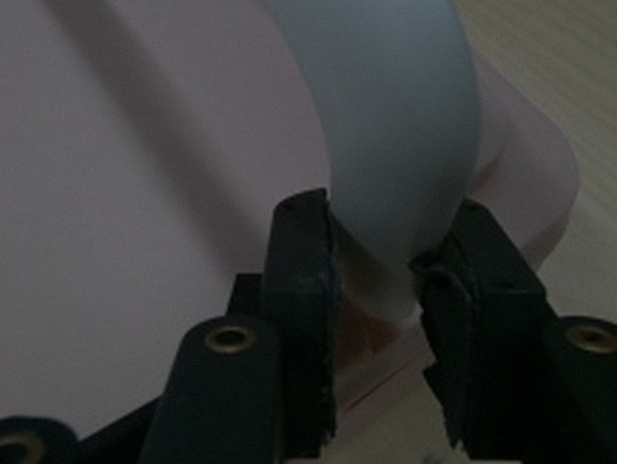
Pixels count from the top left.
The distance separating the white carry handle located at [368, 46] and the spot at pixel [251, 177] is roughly 3 in.
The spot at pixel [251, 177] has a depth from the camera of 5 in.
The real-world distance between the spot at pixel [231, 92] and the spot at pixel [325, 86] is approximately 3 in.
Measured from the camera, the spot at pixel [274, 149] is 5 in away.
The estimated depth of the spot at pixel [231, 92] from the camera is 6 in.
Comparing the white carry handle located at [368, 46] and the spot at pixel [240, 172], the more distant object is the spot at pixel [240, 172].
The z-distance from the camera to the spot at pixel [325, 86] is 3 in.
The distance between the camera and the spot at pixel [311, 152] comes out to 5 in.
